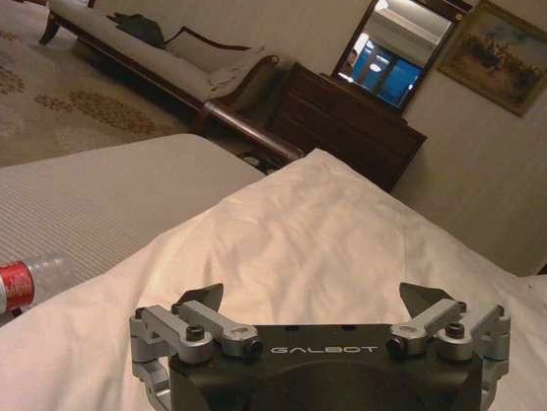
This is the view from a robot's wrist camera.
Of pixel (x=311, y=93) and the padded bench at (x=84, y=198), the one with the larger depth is pixel (x=311, y=93).
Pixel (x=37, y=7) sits 403 centimetres from the camera.
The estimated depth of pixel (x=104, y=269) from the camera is 70 centimetres.
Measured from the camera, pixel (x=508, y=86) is 298 centimetres away.
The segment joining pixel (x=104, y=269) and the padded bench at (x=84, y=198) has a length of 24 centimetres.
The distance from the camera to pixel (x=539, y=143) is 303 centimetres.
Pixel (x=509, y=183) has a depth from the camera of 316 centimetres.
